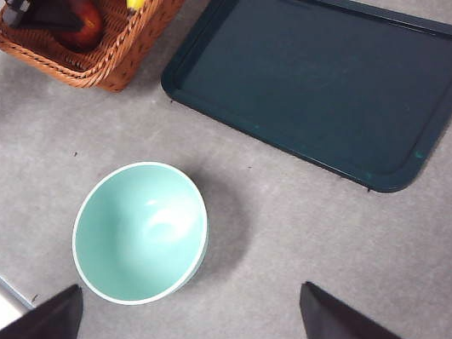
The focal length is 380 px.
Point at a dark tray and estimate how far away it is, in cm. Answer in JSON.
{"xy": [321, 85], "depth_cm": 36.0}
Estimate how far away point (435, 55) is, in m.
0.335
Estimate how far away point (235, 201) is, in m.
0.354
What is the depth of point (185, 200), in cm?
34.4
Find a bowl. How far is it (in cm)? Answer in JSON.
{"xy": [140, 232], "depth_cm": 36.4}
